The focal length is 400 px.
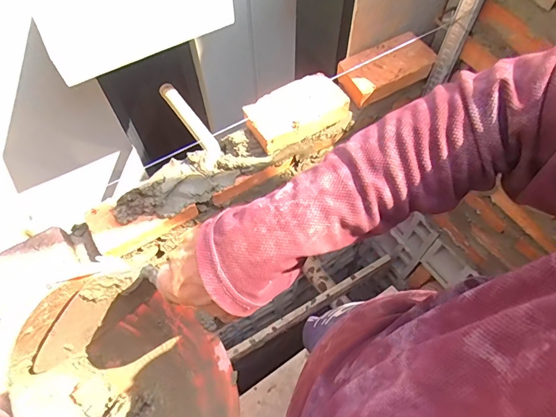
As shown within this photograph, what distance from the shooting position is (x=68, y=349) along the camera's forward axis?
441mm

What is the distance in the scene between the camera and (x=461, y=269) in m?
1.162

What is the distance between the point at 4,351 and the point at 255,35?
185.4 cm

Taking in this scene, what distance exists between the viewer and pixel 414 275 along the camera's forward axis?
140.6 centimetres

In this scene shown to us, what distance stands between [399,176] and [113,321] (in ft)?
1.198

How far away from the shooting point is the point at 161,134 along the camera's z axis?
2295mm

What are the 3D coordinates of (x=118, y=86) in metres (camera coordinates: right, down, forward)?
(-0.818, -0.627, 2.060)

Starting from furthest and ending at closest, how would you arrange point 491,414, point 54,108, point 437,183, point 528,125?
point 54,108
point 437,183
point 528,125
point 491,414

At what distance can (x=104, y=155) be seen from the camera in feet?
6.786

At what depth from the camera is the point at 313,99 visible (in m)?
0.767

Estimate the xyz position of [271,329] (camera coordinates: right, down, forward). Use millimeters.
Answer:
(-21, 405, 1338)

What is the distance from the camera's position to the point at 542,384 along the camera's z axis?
0.570ft

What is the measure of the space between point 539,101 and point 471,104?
0.041 meters

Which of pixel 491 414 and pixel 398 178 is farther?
pixel 398 178

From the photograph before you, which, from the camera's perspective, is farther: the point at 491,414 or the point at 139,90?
the point at 139,90

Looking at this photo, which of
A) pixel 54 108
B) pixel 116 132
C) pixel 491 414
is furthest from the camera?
pixel 116 132

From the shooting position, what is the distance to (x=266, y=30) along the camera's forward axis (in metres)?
1.914

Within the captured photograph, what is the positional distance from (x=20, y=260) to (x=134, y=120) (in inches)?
64.79

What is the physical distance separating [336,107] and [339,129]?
71 millimetres

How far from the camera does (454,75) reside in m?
0.868

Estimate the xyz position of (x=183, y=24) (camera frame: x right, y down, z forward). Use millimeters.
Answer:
(-400, -781, 1699)

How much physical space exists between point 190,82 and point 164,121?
1.001 feet

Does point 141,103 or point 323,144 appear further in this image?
point 141,103
